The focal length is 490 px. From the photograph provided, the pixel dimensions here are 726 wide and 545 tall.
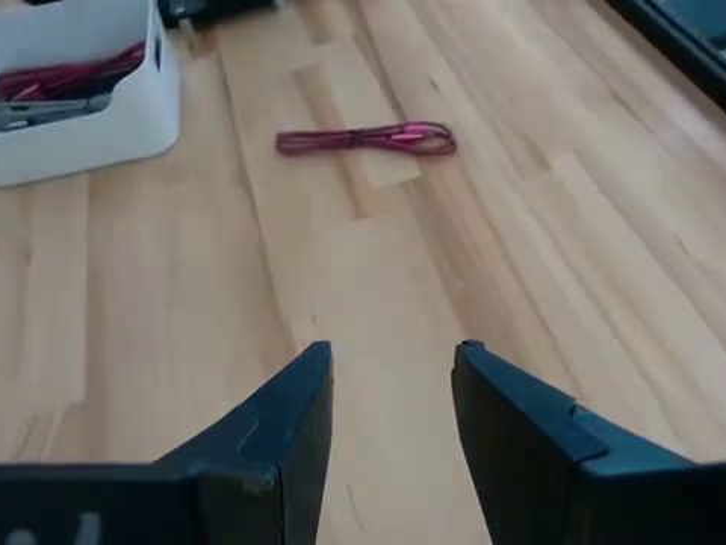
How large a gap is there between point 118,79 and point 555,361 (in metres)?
0.447

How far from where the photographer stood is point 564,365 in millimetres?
304

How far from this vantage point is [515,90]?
440 mm

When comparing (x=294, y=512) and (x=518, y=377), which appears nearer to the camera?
(x=294, y=512)

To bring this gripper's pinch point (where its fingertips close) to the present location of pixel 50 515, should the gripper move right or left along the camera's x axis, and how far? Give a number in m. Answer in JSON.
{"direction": "left", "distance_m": 0.031}

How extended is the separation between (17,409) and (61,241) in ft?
0.453

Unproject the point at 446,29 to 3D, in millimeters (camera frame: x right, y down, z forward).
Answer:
(85, -245, 495)

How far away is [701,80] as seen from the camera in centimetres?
42.1

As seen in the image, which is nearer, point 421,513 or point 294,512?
point 294,512

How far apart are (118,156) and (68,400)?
0.214 meters

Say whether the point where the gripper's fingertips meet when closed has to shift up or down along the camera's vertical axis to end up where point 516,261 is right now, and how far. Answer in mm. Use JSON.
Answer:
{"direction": "up", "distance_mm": 27}

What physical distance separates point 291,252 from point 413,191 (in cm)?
10.8

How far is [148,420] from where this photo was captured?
305 millimetres

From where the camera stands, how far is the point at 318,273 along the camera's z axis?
1.161ft

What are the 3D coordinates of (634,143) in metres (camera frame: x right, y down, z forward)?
(0.218, -0.104, 0.396)

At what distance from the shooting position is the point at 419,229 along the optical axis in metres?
0.367

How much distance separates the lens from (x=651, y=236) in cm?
34.9

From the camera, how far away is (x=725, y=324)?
12.22 inches

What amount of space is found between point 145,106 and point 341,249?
20.0cm

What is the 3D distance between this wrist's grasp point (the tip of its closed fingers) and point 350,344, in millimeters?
215

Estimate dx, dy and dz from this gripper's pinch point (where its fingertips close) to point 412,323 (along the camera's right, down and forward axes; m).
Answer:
(0.024, 0.015, 0.218)

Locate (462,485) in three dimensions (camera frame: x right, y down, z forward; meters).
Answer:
(0.055, 0.118, 0.272)

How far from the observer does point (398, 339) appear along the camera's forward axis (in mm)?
322

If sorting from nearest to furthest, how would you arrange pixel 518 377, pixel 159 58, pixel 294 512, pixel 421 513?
pixel 294 512 → pixel 518 377 → pixel 421 513 → pixel 159 58

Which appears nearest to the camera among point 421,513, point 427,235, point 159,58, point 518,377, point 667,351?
point 518,377

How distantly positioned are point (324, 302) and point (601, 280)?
0.188 m

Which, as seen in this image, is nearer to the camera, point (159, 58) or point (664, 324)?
point (664, 324)
